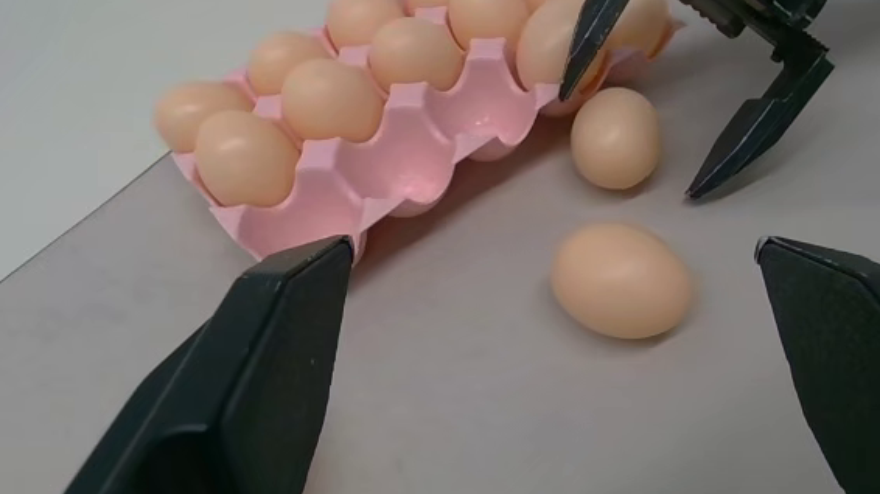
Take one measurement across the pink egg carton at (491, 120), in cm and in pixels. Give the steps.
Physical span ≈ 20.1 cm
Opposite edges: (221, 223), (646, 62)
Span in pixels = sqrt((646 - 221)^2 + (223 - 62)^2) = 454 px
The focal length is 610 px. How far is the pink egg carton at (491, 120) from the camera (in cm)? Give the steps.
Depth = focal length * physical span / span in pixels = 610 * 20.1 / 454 = 27.0 cm
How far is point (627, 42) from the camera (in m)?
0.280
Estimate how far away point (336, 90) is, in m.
0.255
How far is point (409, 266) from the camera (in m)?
0.245
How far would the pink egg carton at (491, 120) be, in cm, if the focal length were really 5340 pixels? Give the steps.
Depth = focal length * physical span / span in pixels = 5340 * 20.1 / 454 = 236.4 cm
